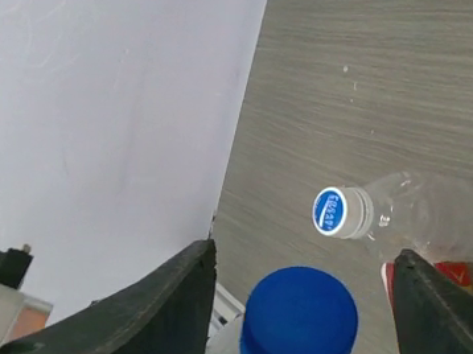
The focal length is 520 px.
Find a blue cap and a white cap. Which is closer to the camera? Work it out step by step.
Blue cap: pixel (301, 318), depth ≈ 13.1 cm
White cap: pixel (342, 210), depth ≈ 30.0 cm
Comparison: 13.1 < 30.0
Closer to the camera: blue cap
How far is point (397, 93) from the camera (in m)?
0.56
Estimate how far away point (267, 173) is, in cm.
73.0
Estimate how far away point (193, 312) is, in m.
0.12
